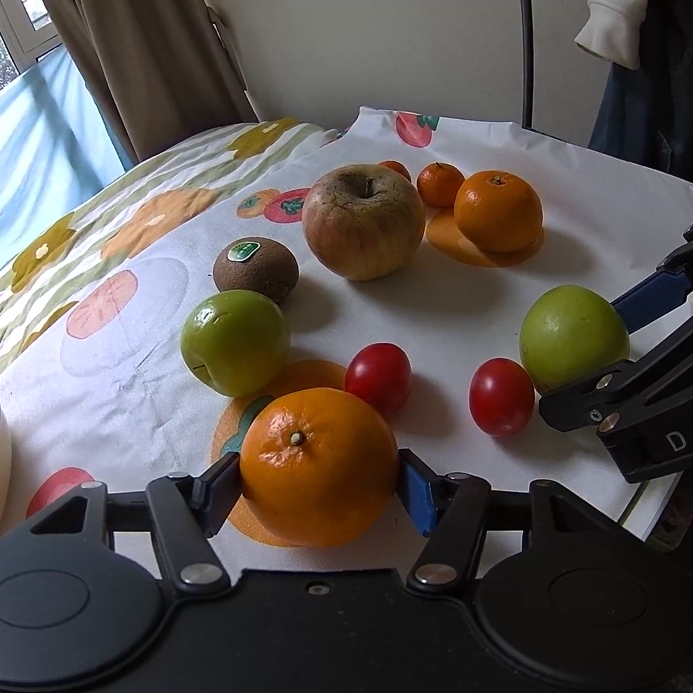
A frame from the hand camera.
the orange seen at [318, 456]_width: 0.05 meters
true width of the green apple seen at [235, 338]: 0.05 meters
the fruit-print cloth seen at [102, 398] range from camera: 0.24 meters
